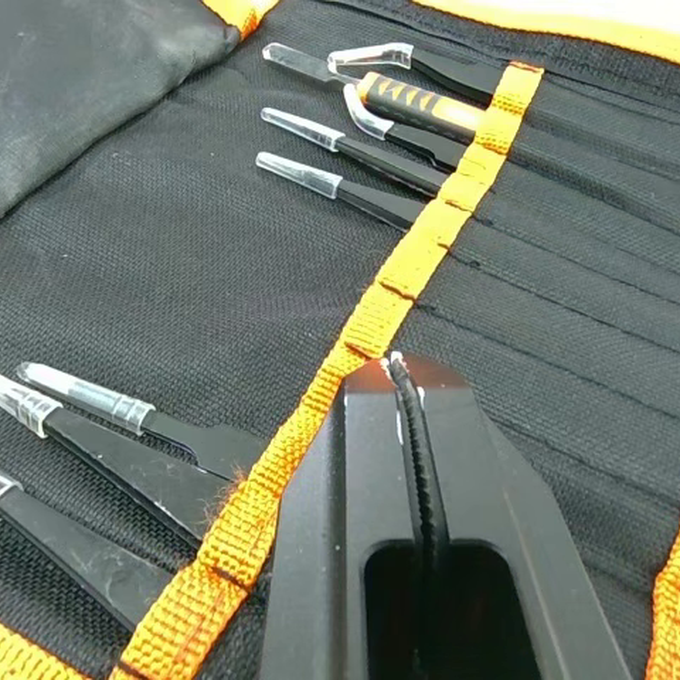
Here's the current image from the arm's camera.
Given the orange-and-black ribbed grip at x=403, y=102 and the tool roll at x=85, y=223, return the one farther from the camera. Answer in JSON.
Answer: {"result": "orange-and-black ribbed grip"}
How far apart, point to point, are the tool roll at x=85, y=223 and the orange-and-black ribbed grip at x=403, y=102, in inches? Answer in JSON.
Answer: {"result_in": 3.6}
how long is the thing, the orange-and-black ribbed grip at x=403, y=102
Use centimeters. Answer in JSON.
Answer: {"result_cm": 3.7}
